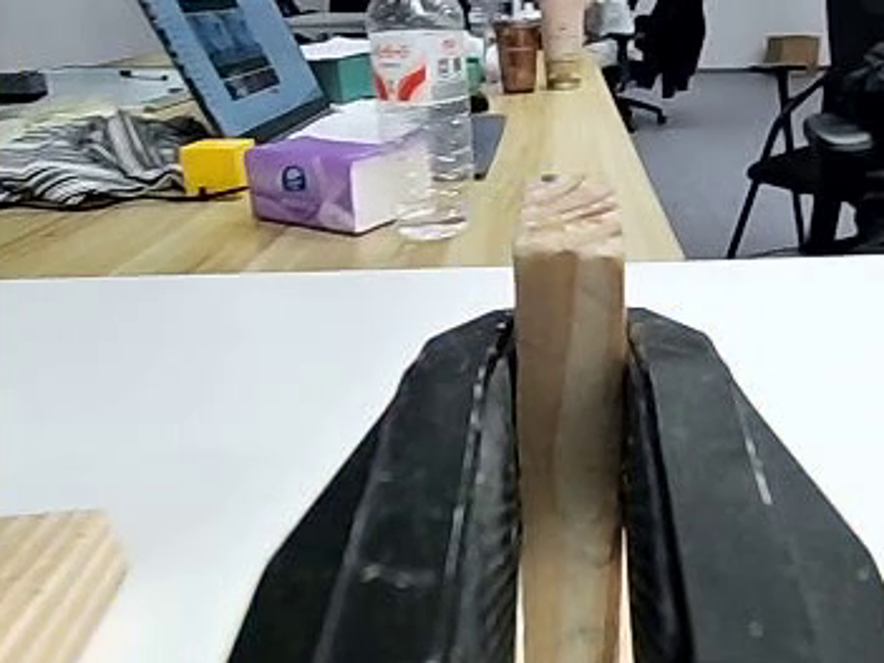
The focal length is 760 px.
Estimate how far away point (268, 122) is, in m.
0.882
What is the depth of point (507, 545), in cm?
7.9
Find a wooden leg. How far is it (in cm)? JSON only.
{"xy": [567, 255], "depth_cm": 8.2}
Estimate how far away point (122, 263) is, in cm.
54.6
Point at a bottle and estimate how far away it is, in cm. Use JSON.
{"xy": [416, 16], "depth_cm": 54.9}
